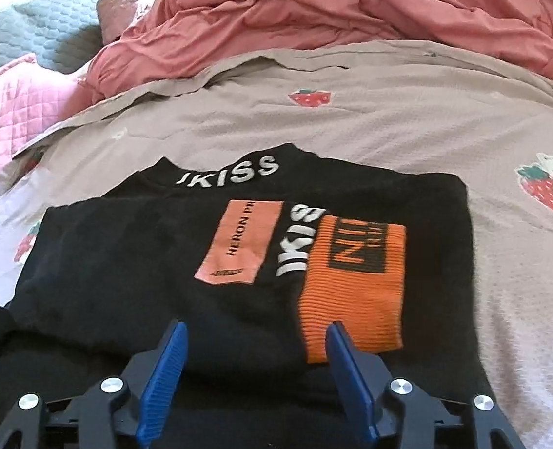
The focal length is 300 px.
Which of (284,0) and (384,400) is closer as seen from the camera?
(384,400)

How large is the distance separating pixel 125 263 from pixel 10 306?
133mm

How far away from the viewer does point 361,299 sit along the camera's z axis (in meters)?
0.142

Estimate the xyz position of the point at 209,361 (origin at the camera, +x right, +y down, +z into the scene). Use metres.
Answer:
(-0.033, 0.067, 0.134)

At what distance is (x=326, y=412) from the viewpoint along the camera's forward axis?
114 mm

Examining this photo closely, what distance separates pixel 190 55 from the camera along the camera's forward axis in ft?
1.605

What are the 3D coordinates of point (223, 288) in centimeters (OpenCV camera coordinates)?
(-3.1, 3.7, 16.8)

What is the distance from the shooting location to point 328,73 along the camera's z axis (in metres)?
0.416

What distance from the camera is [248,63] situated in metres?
0.457

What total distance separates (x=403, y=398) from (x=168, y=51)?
0.631 m

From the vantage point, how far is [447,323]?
12.9 centimetres

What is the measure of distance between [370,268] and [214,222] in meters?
0.114

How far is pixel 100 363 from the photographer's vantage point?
14.6 cm

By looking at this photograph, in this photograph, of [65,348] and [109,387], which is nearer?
[109,387]

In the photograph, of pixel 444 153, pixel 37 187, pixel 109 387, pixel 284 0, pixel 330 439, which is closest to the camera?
pixel 109 387

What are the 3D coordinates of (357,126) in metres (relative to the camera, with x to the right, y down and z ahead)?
(0.086, -0.104, 0.296)

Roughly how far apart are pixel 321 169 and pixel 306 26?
41.0 cm

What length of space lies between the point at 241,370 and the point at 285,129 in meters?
0.257

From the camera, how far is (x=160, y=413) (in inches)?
2.73

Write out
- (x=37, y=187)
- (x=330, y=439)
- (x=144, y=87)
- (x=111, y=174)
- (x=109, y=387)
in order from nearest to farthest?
1. (x=109, y=387)
2. (x=330, y=439)
3. (x=111, y=174)
4. (x=37, y=187)
5. (x=144, y=87)

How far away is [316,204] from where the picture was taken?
0.204 metres

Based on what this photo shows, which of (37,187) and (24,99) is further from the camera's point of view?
(24,99)

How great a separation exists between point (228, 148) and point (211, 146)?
0.025m
